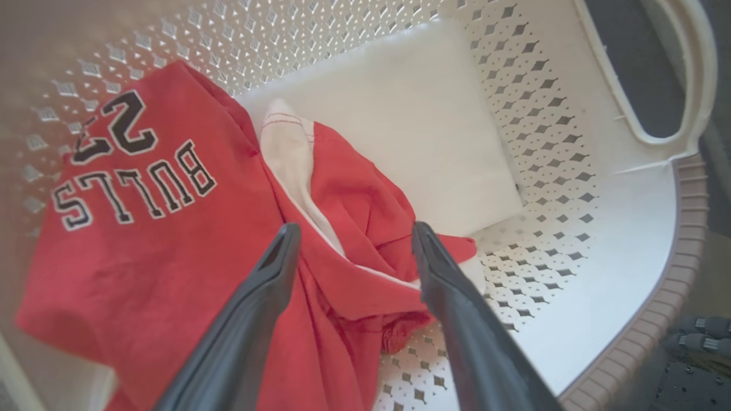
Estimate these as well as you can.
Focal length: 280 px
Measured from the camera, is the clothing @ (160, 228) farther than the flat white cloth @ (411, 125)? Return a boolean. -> False
